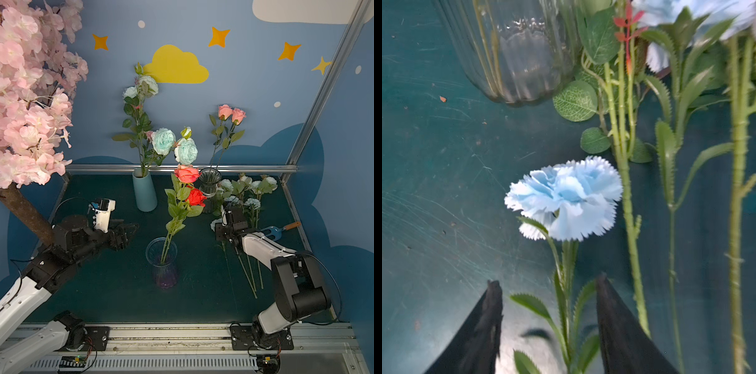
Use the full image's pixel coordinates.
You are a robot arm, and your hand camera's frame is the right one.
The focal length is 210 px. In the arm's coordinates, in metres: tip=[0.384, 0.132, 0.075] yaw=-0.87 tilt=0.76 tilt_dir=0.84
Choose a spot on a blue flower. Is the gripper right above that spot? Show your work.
Blue flower: at (564, 198)
Spot straight below the gripper: (555, 278)
Offset right in the picture ~ 0.008 m
Offset up in the picture ~ 0.045 m
Picture right, in the arm's axes = (cos(yaw), sin(yaw)) = (cos(-0.87), sin(-0.87)) = (0.645, -0.764)
Picture up, in the arm's axes = (-sin(yaw), cos(yaw)) = (0.764, 0.645)
Move = offset right * picture right + offset up * picture up = 0.008 * (0.645, -0.764) + 0.045 * (0.764, 0.645) = (0.040, 0.023) m
Goal = tip + move = (0.384, 0.132) + (0.040, 0.023) = (0.424, 0.155) m
Length of the move = sqrt(0.040**2 + 0.023**2) = 0.046 m
Lined up (within 0.02 m)? 0.046 >= 0.02, so no
